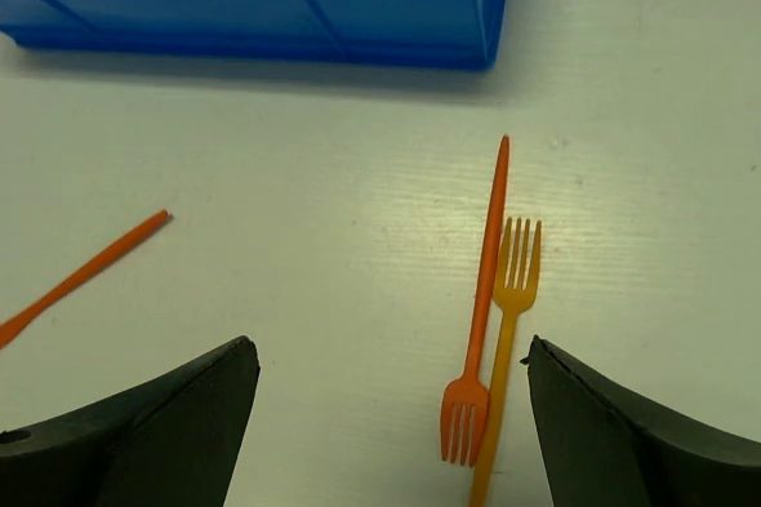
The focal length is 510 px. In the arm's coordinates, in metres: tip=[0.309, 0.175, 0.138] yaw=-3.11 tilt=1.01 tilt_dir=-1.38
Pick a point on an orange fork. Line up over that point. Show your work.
Orange fork: at (462, 404)
Going straight down, the gripper lands at: (459, 350)
Error right in the picture ≈ 0.002 m
Error up in the picture ≈ -0.029 m
Picture right, in the arm's axes = (cos(yaw), sin(yaw)) = (cos(-3.11), sin(-3.11)) = (-1.000, -0.032)
Picture up, in the arm's axes = (-sin(yaw), cos(yaw)) = (0.032, -1.000)
Move = error right × picture right + error up × picture up = 0.002 × (-1.000, -0.032) + (-0.029) × (0.032, -1.000) = (-0.003, 0.029) m
New position = tip + move = (0.309, 0.175) + (-0.003, 0.029) = (0.306, 0.204) m
Length of the move = √((-0.003)² + 0.029²) = 0.029 m
Lined up already (within 0.02 m)? 0.029 ≥ 0.02, so no
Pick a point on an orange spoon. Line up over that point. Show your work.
Orange spoon: at (13, 327)
Going straight down, the gripper lands at: (459, 350)
Error right in the picture ≈ -0.303 m
Error up in the picture ≈ 0.014 m
Picture right, in the arm's axes = (cos(yaw), sin(yaw)) = (cos(-3.11), sin(-3.11)) = (-1.000, -0.032)
Picture up, in the arm's axes = (-sin(yaw), cos(yaw)) = (0.032, -1.000)
Move = error right × picture right + error up × picture up = -0.303 × (-1.000, -0.032) + 0.014 × (0.032, -1.000) = (0.303, -0.004) m
New position = tip + move = (0.309, 0.175) + (0.303, -0.004) = (0.612, 0.171) m
Length of the move = √(0.303² + (-0.004)²) = 0.303 m
Lined up already (within 0.02 m)? 0.303 ≥ 0.02, so no
